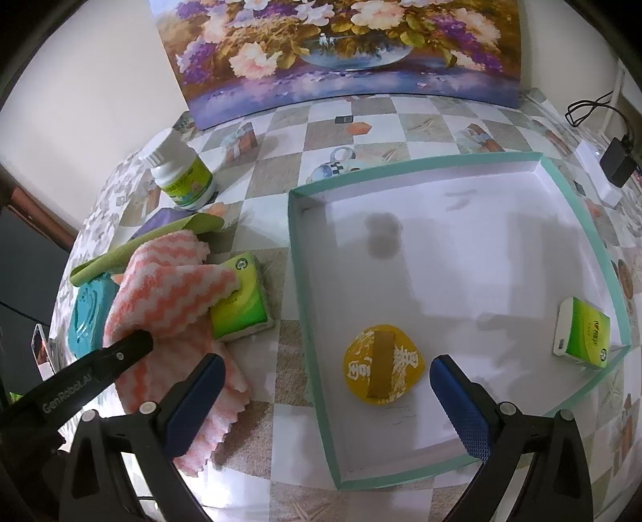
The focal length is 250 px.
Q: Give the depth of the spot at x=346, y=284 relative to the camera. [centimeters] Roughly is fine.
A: approximately 19 centimeters
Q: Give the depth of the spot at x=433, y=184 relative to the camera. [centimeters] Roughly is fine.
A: approximately 21 centimeters
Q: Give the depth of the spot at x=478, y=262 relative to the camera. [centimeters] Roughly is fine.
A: approximately 17 centimeters
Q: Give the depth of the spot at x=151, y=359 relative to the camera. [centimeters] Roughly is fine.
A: approximately 14 centimeters
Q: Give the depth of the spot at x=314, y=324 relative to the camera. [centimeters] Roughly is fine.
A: approximately 18 centimeters
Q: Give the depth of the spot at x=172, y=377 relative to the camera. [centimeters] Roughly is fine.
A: approximately 15 centimeters
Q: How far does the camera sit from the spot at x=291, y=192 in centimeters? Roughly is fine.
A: approximately 20 centimeters
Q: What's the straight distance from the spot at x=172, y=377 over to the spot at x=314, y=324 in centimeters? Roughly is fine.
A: approximately 12 centimeters
